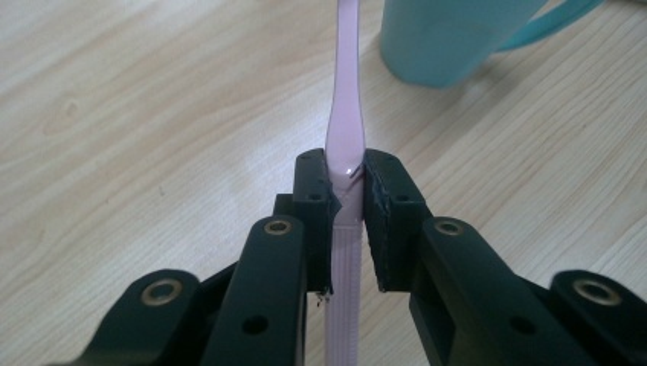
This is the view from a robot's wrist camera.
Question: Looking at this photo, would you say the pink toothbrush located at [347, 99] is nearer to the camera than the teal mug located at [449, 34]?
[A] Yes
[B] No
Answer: [A] Yes

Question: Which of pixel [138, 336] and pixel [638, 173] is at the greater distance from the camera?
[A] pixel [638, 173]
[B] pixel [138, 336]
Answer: [A] pixel [638, 173]

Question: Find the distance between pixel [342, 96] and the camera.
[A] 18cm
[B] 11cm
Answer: [B] 11cm

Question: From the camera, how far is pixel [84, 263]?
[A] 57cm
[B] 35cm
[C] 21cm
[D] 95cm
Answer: [C] 21cm

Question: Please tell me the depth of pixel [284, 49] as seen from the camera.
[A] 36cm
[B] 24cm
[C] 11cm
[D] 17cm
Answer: [B] 24cm

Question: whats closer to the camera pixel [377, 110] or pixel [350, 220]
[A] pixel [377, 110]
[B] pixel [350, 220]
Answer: [B] pixel [350, 220]

